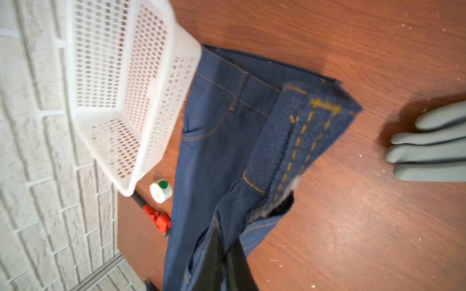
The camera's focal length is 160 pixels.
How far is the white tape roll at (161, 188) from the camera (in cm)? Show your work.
True size ≈ 6.0 cm
Edges: (151, 196), (170, 186)
Size in pixels = sqrt((170 - 151)^2 + (196 - 186)^2) = 21 px
Distance from the camera = focal length * true size / size in pixels = 160 * 6.0 / 21 = 45.7 cm
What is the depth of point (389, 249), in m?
0.211
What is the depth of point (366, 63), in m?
0.180
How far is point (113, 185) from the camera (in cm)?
60.7
